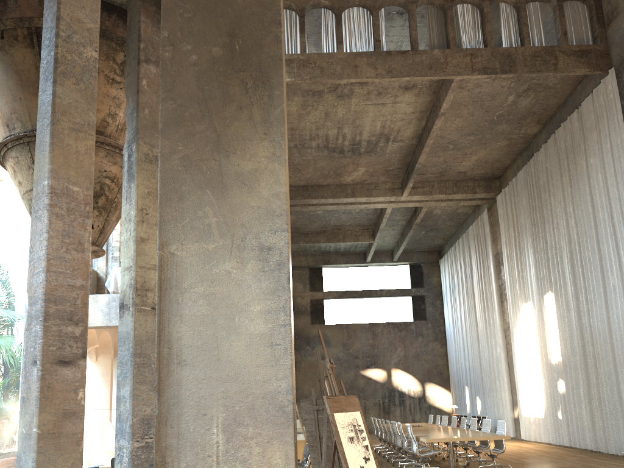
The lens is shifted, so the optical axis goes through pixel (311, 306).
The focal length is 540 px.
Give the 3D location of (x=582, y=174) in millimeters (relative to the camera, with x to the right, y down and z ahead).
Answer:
(6829, -3324, 13502)

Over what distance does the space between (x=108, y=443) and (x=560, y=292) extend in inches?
1518

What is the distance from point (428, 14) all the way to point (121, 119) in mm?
9307

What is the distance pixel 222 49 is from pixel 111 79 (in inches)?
104

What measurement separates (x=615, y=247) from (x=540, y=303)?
4.22 meters

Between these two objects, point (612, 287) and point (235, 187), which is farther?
point (612, 287)

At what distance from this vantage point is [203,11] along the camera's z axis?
4.85m

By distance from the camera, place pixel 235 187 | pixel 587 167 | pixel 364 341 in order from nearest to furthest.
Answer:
pixel 235 187 → pixel 587 167 → pixel 364 341

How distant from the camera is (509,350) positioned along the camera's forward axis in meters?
19.3

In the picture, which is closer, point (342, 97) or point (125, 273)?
point (125, 273)

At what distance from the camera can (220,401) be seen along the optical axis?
4.22 metres

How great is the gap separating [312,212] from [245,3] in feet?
57.6

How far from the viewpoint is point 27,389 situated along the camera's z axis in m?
3.59

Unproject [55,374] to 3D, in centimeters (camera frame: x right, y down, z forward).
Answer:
(-171, 45, 357)

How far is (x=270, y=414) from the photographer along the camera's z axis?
4203mm

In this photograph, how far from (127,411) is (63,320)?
6.25 ft

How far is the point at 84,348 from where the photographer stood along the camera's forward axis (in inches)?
147

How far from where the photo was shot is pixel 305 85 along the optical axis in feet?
44.1

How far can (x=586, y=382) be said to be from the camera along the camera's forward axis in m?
13.6

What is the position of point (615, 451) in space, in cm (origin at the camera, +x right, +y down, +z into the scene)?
(708, 339, 1250)

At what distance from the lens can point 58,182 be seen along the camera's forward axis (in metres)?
3.78

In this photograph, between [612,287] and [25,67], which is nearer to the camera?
[25,67]

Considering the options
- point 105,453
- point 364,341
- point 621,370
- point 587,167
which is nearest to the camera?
point 105,453
